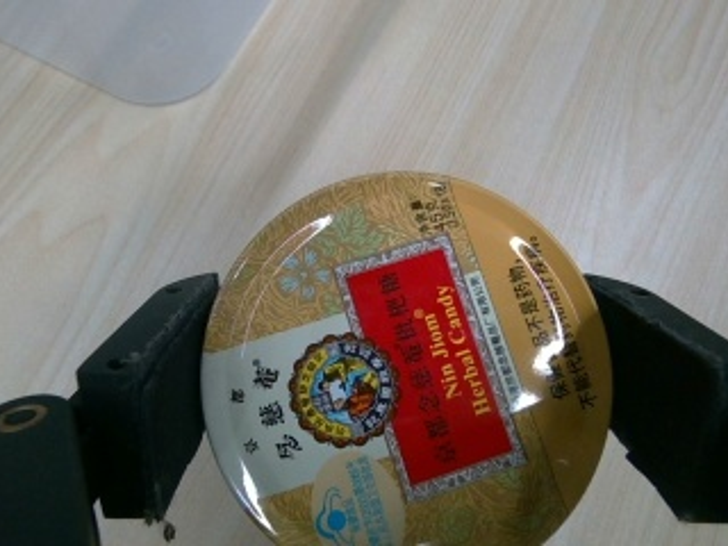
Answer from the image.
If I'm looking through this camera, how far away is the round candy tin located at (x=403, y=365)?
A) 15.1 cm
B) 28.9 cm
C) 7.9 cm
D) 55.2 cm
C) 7.9 cm
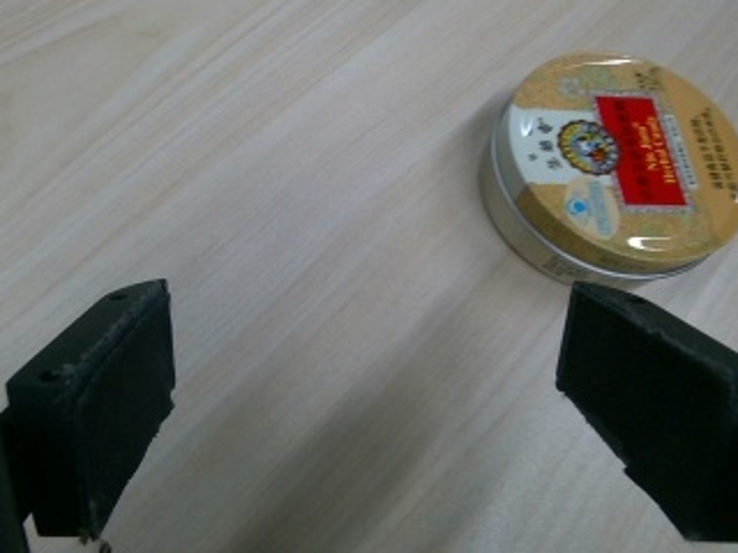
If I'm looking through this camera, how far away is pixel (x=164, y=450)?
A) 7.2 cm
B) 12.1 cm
B) 12.1 cm
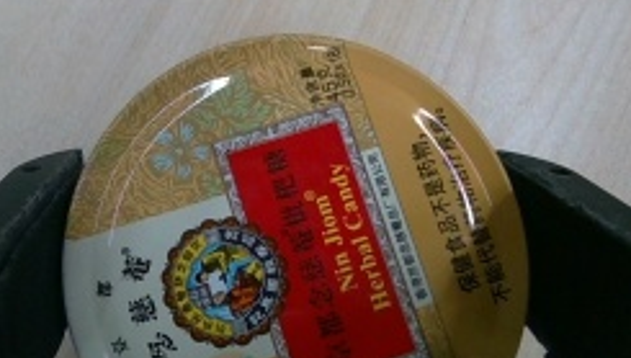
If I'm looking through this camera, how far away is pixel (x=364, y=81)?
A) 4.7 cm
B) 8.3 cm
B) 8.3 cm
